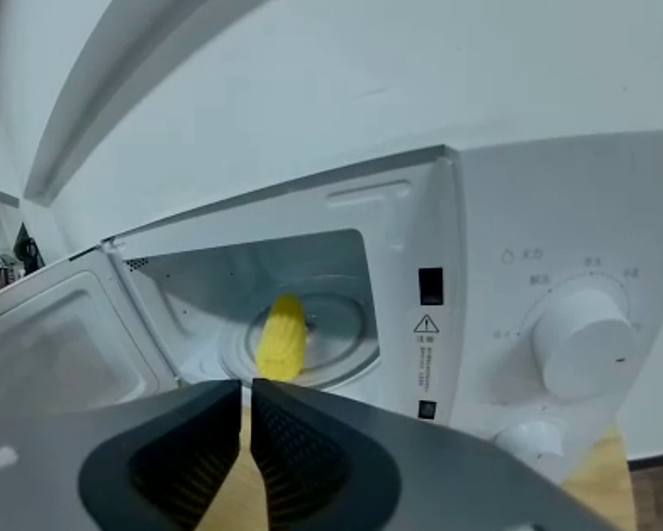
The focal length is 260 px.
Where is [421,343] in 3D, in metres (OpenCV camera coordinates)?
(0.055, 0.046, 0.156)

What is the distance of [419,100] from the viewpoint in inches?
14.98

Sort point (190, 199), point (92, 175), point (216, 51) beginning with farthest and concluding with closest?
point (92, 175) → point (190, 199) → point (216, 51)

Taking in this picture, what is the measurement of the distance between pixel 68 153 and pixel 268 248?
4.392 ft

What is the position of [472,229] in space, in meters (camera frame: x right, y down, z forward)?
(0.052, -0.013, 0.095)

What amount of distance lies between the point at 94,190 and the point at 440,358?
1.40 m

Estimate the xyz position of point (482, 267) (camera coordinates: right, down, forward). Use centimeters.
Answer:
(5.7, 0.1, 9.7)

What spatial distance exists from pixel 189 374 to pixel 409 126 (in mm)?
510

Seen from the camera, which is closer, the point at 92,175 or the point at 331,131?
the point at 331,131

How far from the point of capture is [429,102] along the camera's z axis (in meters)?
0.38

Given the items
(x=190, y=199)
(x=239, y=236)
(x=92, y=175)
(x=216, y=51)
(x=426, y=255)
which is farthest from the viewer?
(x=92, y=175)

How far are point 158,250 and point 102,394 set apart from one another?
218 mm

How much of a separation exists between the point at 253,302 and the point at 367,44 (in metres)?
0.49

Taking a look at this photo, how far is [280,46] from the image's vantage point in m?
0.40

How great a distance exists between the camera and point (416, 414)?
0.608ft

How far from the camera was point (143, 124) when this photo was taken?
0.58m

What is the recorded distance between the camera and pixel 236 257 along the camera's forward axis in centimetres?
45.8

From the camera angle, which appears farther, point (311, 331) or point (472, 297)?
point (311, 331)

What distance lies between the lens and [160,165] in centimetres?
61.9

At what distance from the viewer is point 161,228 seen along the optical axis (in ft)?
0.61

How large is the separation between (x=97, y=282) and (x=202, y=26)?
614 mm

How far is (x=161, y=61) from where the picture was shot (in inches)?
18.55

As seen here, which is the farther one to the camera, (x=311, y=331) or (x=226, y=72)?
(x=226, y=72)
